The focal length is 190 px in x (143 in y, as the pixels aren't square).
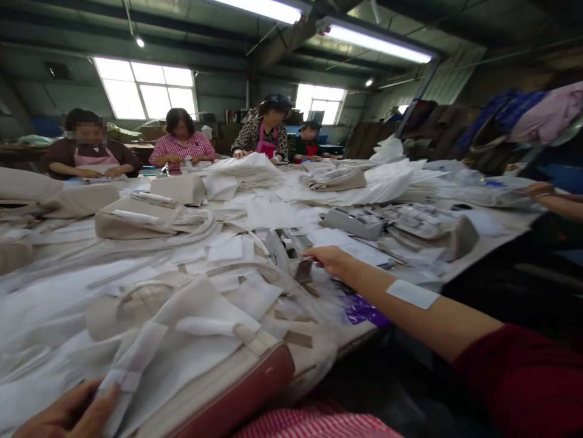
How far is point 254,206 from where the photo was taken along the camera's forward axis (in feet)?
2.606

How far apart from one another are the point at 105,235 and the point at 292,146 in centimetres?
221.4

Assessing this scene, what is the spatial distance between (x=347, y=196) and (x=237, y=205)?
526 millimetres

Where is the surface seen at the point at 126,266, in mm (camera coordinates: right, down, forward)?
(-474, 182, 459)

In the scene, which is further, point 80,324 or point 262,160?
point 262,160

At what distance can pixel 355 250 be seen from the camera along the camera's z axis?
0.571m

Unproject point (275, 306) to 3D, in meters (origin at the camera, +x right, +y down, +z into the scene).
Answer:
(-0.039, 0.267, 0.432)

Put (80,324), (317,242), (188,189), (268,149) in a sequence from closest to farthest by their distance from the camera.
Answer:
(80,324), (317,242), (188,189), (268,149)

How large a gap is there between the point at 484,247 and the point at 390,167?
0.692 metres

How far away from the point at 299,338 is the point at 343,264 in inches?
8.50

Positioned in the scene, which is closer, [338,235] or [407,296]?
[407,296]

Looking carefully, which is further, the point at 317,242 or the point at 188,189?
the point at 188,189

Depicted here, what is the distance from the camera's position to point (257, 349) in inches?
9.35

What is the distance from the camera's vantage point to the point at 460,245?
30.34 inches

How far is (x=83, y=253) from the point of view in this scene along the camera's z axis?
47.9 centimetres

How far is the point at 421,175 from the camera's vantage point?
118.8cm

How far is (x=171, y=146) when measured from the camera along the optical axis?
1.385 m

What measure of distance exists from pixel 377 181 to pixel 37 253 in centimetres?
143.7

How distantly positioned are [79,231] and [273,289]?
0.769 m

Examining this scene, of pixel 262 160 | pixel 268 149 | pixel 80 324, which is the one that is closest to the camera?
pixel 80 324

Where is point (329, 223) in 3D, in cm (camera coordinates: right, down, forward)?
(14.9, 2.5, 83.2)

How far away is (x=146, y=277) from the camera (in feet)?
1.424

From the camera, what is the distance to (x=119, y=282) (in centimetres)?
39.7
